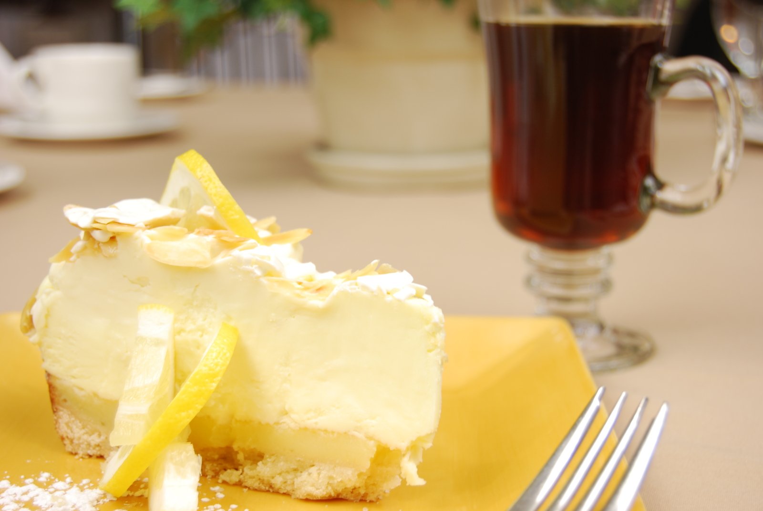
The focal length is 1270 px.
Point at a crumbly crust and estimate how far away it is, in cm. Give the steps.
Pixel: (249, 464)
Edge pixels: (56, 427), (398, 485)
Span in pixels = √((398 − 56)² + (485 − 427)²) = 347 px
Real span ≈ 8.5 cm
Distance from the camera = focal length × real span / span in pixels = 1270 × 8.5 / 347 = 31.1 cm
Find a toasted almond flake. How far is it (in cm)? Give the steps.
Pixel: (181, 252)
Edge pixels: (145, 250), (211, 254)
Span in pixels = √((211 − 145)² + (254 − 250)²) = 66 px
Real span ≈ 1.6 cm
Distance from the camera = focal length × real span / span in pixels = 1270 × 1.6 / 66 = 30.8 cm
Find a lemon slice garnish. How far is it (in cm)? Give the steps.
Pixel: (172, 415)
Edge pixels: (110, 493), (236, 330)
Span in pixels = √((236 − 110)² + (493 − 330)²) = 206 px
Real span ≈ 4.8 cm
Distance from the camera = focal length × real span / span in pixels = 1270 × 4.8 / 206 = 29.6 cm
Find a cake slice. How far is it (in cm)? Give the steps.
Pixel: (288, 357)
Edge pixels: (46, 277), (437, 418)
Span in pixels = √((437 − 46)² + (418 − 277)²) = 416 px
Real span ≈ 10.3 cm
Distance from the camera = focal length × real span / span in pixels = 1270 × 10.3 / 416 = 31.4 cm
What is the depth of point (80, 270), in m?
0.325
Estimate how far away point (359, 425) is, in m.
0.311
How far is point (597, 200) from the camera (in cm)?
39.2
